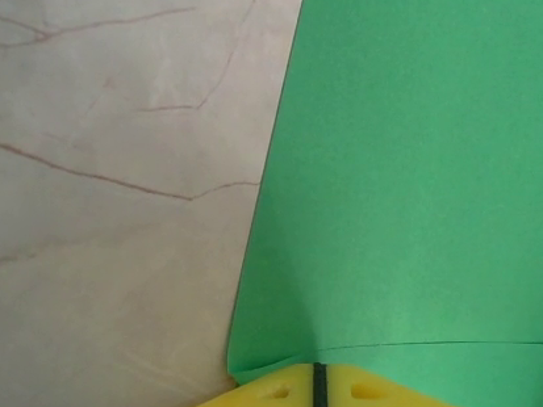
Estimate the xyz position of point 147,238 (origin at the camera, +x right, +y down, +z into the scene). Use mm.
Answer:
(-16, 4, 68)

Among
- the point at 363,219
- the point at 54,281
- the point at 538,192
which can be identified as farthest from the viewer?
the point at 538,192

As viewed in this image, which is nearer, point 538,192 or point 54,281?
point 54,281

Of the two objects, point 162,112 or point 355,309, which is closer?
point 162,112

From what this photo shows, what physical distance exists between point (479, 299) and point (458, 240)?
1.8 cm

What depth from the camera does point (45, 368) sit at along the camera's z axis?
0.066m

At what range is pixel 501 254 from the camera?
0.362 feet

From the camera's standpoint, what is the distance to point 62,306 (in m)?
0.065

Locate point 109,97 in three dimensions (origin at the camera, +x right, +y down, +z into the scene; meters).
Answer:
(-0.018, -0.012, 0.060)

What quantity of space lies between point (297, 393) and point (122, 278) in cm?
3.1

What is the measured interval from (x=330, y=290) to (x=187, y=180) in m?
0.034

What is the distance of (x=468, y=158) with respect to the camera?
3.80 inches

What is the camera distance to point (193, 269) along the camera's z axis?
7.3 cm

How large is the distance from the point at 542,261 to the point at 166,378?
0.299 ft

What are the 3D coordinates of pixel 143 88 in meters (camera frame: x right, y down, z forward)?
(-0.015, -0.014, 0.062)

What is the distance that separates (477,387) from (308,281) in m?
0.063

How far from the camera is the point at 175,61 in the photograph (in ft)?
0.207

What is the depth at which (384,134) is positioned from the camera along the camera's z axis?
84 millimetres

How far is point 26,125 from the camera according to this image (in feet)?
0.186

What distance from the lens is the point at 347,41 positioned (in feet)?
0.246

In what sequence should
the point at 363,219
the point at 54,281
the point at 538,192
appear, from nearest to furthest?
the point at 54,281 → the point at 363,219 → the point at 538,192

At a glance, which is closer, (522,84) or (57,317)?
(57,317)

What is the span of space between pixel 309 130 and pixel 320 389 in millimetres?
39
